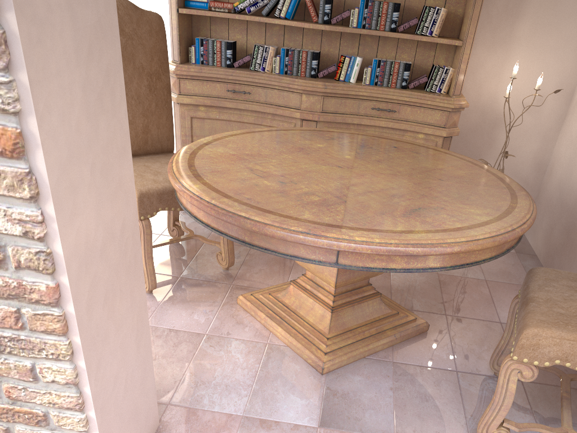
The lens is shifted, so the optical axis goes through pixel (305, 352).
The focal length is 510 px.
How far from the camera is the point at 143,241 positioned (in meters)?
2.41

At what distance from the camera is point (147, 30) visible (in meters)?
2.47

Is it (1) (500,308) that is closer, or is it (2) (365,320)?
(2) (365,320)

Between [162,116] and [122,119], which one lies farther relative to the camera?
[162,116]

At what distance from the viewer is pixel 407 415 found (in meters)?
2.04

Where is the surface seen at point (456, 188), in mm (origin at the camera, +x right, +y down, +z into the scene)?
(612, -671, 2078)

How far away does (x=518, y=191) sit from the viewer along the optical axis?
6.96 feet

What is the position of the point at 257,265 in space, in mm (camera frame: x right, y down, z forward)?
(-284, -510, 2987)

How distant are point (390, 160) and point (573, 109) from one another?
174cm

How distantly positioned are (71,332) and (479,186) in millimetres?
1701

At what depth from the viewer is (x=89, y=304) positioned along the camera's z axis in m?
1.21

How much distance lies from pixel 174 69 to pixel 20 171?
2.64 m

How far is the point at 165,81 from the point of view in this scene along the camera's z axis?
262 cm

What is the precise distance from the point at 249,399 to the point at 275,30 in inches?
100

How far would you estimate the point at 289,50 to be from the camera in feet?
10.4

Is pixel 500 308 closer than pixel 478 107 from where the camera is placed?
Yes

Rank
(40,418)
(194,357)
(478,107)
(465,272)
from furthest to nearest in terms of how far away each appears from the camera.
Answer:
(478,107) > (465,272) > (194,357) > (40,418)

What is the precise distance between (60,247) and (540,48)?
3.33 metres

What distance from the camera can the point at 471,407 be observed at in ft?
6.93

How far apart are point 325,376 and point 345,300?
0.40 metres

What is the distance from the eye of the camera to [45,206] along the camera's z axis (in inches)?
39.8

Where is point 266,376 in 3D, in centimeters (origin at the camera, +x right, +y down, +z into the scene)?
(-17, 10, 215)

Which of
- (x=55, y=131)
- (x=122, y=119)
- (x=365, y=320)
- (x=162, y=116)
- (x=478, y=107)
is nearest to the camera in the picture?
(x=55, y=131)
